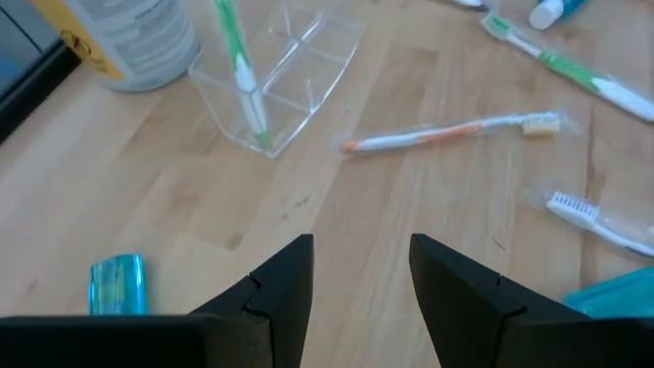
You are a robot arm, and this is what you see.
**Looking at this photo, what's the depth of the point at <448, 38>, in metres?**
0.334 m.

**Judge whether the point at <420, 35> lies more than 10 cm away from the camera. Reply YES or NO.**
YES

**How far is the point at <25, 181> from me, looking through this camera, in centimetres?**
The depth is 28.2 cm.

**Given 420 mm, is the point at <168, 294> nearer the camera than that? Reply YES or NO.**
YES

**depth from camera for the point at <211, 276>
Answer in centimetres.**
23.8 cm.

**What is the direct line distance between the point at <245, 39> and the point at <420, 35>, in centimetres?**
About 18.2 cm apart.

